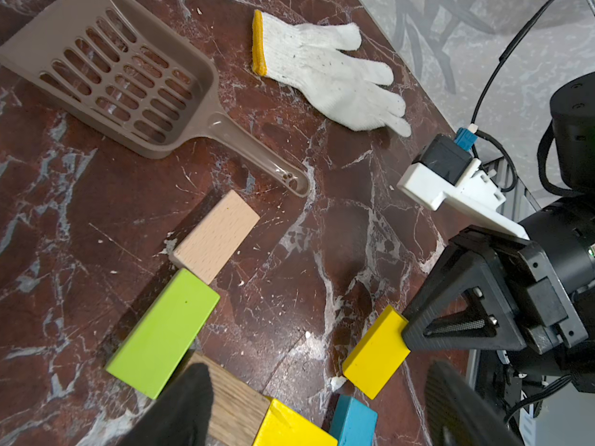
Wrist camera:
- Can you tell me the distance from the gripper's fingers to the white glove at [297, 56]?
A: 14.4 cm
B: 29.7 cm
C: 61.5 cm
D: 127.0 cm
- B
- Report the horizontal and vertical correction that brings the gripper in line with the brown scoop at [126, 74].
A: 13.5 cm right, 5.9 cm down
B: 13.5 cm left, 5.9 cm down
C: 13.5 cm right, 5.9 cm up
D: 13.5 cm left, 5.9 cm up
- D
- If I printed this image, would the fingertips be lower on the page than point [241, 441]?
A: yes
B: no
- B
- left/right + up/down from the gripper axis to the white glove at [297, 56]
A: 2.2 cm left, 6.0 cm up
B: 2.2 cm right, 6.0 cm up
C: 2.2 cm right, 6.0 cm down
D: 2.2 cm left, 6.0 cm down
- A
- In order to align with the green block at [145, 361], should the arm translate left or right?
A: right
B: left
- B
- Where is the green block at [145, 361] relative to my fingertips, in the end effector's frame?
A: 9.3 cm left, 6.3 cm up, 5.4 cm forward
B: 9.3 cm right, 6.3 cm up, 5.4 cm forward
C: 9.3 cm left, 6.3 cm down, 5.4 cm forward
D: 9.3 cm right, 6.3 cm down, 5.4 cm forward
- C
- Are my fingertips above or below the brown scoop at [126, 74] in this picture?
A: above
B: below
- B
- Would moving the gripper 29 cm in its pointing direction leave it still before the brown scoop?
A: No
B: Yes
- A
